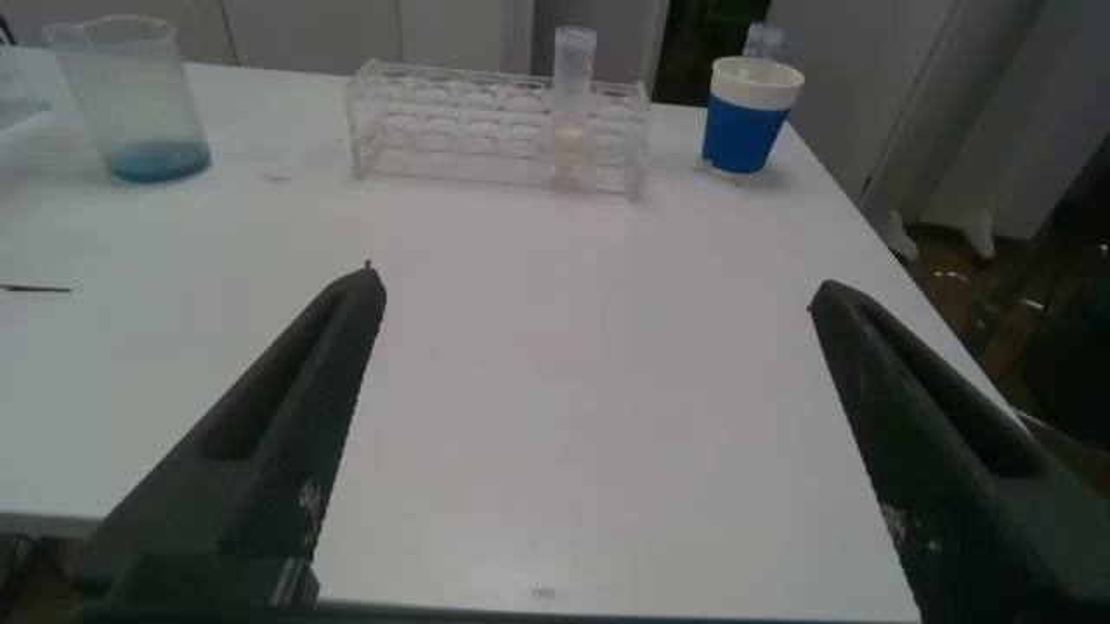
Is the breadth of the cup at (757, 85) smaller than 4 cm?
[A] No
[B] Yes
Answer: A
